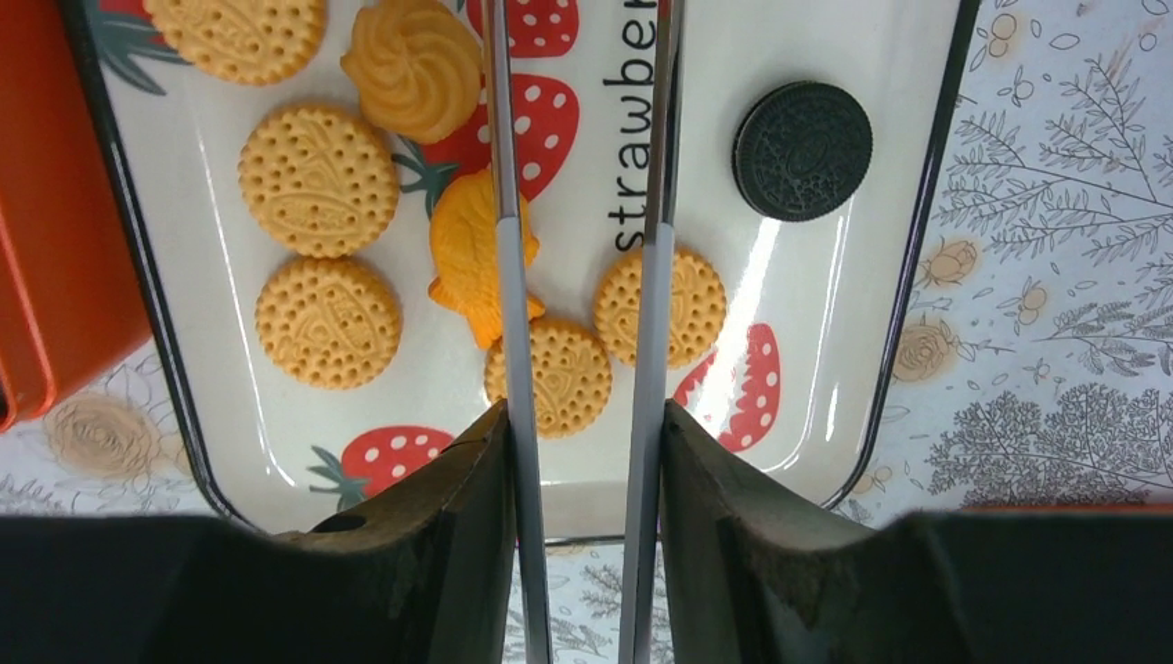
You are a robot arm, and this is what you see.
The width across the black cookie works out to five centimetres.
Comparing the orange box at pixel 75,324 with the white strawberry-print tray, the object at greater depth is the white strawberry-print tray.
